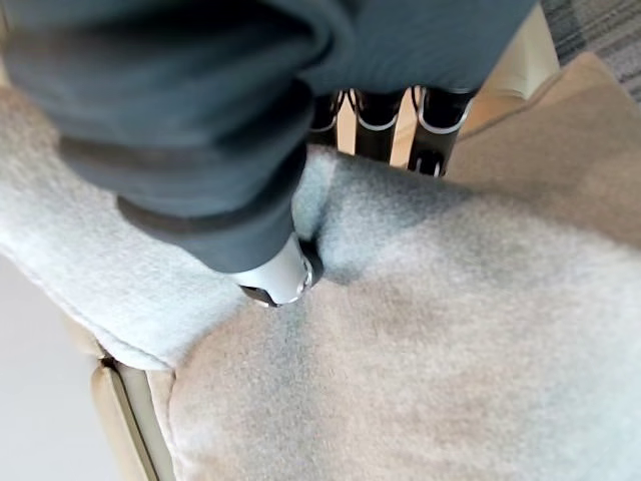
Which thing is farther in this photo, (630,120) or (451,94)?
(630,120)

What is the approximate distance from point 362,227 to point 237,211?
0.06 m

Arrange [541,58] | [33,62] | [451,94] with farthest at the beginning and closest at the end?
[541,58], [451,94], [33,62]

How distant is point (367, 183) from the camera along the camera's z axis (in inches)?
4.33

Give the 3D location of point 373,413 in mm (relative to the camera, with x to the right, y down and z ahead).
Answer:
(25, 59, 121)

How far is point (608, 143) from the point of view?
0.12 m

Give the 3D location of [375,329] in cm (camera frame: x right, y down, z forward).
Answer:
(2.6, 2.8, 12.2)

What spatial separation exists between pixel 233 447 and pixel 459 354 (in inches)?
3.75

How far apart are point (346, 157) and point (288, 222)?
0.04 metres

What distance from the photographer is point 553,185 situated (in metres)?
0.12

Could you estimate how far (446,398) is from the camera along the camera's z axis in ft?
0.38

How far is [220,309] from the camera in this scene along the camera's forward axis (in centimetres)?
12.6

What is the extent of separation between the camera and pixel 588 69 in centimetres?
15.1

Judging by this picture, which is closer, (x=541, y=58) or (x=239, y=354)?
(x=239, y=354)

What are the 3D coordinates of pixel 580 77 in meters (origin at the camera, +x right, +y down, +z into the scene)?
(0.129, -0.085, 0.148)

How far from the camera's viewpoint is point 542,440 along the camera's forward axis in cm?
10.6

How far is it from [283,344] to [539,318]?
9.3 cm

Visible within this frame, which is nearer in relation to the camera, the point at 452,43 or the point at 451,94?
the point at 452,43

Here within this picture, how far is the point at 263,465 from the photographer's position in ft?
0.41

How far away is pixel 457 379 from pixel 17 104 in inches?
5.86

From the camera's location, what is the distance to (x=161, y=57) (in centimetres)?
3.9

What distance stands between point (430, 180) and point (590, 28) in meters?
0.67

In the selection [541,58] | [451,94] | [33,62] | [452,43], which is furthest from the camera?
[541,58]
